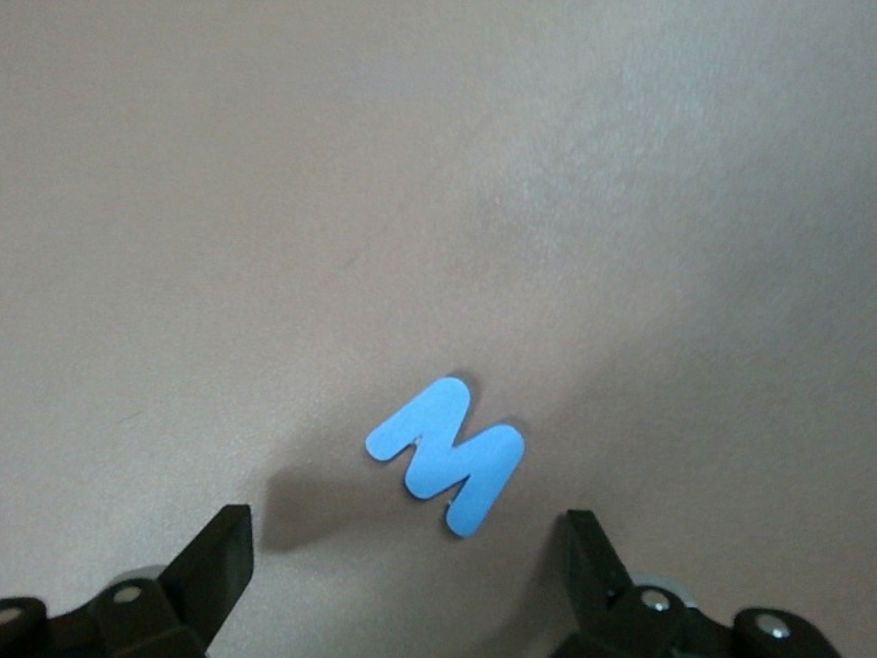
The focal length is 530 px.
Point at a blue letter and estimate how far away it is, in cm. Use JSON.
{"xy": [428, 424], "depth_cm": 14.4}
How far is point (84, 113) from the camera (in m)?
0.166
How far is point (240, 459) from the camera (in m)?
0.156
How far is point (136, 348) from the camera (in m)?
0.161
